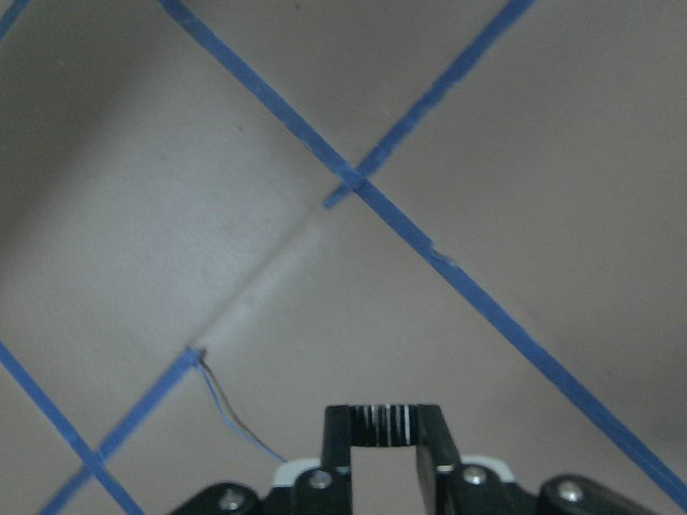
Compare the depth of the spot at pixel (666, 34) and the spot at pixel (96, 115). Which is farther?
the spot at pixel (96, 115)
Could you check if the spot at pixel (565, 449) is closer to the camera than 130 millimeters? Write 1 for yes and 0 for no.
0
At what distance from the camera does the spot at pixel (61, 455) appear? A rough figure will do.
317 millimeters
